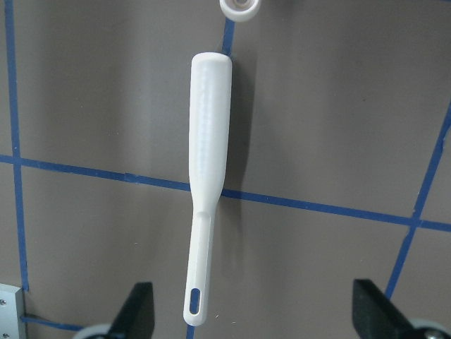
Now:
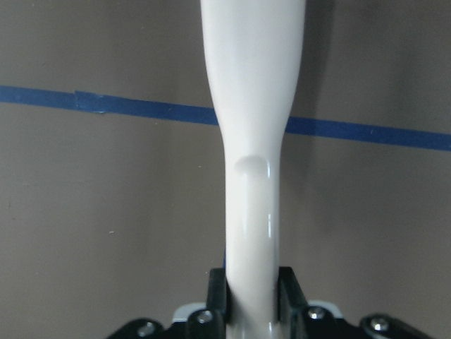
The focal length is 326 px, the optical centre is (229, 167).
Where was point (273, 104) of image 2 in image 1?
[211, 191]
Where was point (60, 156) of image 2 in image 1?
[113, 203]
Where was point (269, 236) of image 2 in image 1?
[208, 245]
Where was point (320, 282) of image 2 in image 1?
[247, 277]
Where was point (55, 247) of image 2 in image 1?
[104, 251]
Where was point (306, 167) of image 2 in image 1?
[237, 214]
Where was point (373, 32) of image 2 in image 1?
[264, 154]
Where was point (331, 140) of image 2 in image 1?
[248, 201]
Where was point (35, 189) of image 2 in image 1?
[98, 219]
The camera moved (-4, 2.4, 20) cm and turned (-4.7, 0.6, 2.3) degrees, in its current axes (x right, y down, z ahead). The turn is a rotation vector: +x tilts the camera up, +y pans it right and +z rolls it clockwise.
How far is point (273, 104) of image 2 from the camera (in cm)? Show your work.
Match in image 1: (211, 191)
Lens distortion: small
Without the rotation = (211, 191) rotated by (4.7, -0.6, -2.3) degrees = (208, 165)
Disparity in x = 208 - 273 = -65 px
Pixels from centre = 208 - 229 = -21 px
Depth = (focal length × move right - pixels from centre × move ahead) / disparity = (326 × (-4) - (-21) × 20) / (-65) = (-1304 - (-420)) / (-65) = -884 / (-65) = 13.6 cm
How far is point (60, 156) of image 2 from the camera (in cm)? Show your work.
Match in image 1: (113, 203)
Lens distortion: small
Without the rotation = (113, 203) rotated by (4.7, -0.6, -2.3) degrees = (111, 181)
Disparity in x = 111 - 60 = 51 px
Pixels from centre = 111 - 229 = -118 px
Depth = (focal length × move right - pixels from centre × move ahead) / disparity = (326 × (-4) - (-118) × 20) / 51 = (-1304 - (-2360)) / 51 = 1056 / 51 = 20.7 cm
